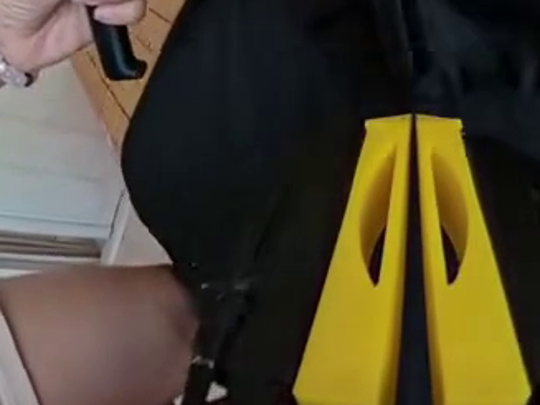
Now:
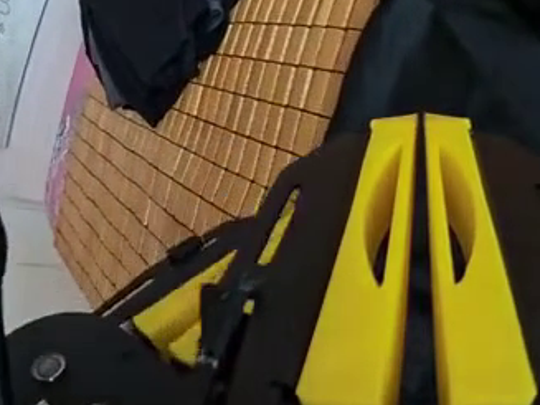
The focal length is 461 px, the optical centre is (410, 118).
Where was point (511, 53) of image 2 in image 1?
out of view
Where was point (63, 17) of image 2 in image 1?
out of view
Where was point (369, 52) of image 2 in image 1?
out of view
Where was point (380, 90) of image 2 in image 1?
out of view
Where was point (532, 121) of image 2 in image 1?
out of view
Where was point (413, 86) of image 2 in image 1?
out of view
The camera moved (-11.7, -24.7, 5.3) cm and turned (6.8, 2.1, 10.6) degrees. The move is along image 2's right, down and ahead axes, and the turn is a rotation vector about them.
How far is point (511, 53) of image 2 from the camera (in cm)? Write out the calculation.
In image 1: out of view, so can't triangulate
Estimated depth ≈ 36.4 cm
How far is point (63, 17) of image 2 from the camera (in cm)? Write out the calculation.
In image 1: out of view, so can't triangulate
Estimated depth ≈ 96.1 cm
